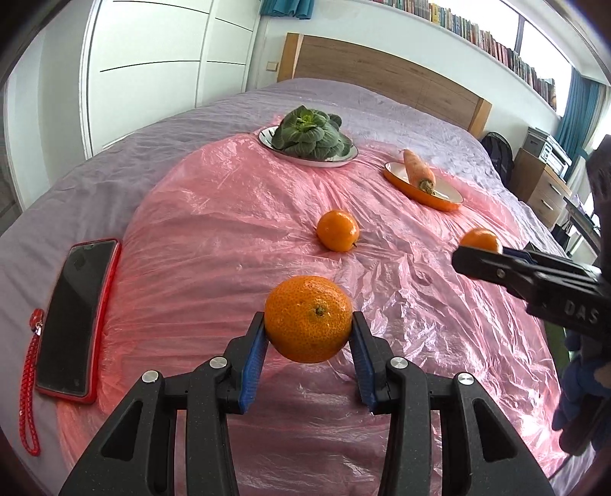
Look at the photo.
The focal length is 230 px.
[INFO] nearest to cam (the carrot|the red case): The red case
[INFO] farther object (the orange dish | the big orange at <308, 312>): The orange dish
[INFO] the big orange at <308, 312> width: 3.9 cm
